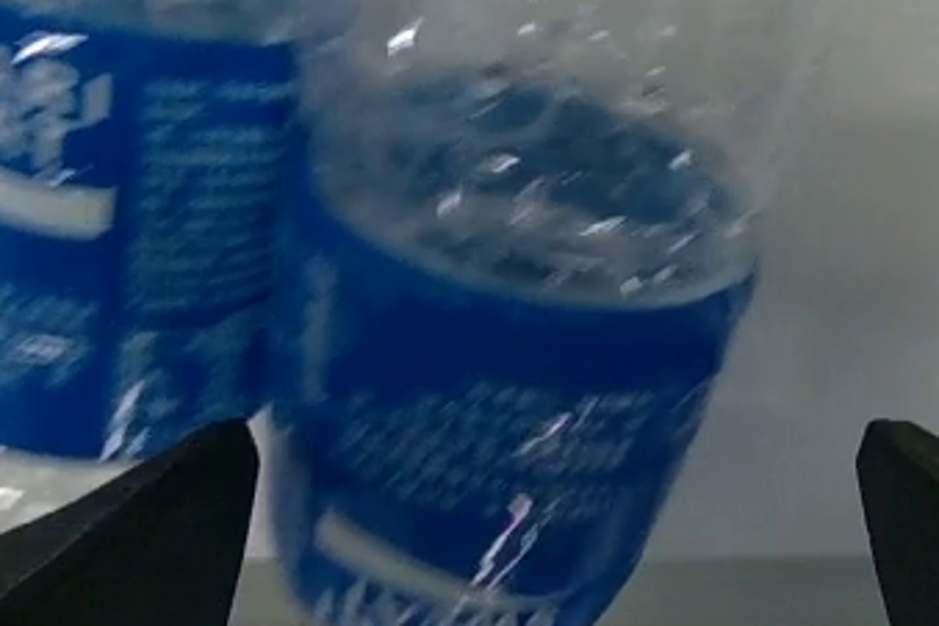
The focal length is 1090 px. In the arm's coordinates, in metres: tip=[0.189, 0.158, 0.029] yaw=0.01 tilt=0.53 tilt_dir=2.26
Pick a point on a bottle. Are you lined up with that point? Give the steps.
Bottle: pixel (106, 4)
Spot straight below the gripper: (552, 447)
Offset right in the picture ≈ -0.050 m
Offset up in the picture ≈ 0.060 m
Picture right, in the arm's axes = (cos(yaw), sin(yaw)) = (cos(0.01), sin(0.01)) = (1.000, 0.010)
Picture up, in the arm's axes = (-sin(yaw), cos(yaw)) = (-0.010, 1.000)
Move = offset right × picture right + offset up × picture up = -0.050 × (1.000, 0.010) + 0.060 × (-0.010, 1.000) = (-0.051, 0.059) m
New position = tip + move = (0.189, 0.158) + (-0.051, 0.059) = (0.138, 0.217) m
Length of the move = √((-0.051)² + 0.059²) = 0.078 m
Lined up (within 0.02 m)? 0.078 ≥ 0.02, so no
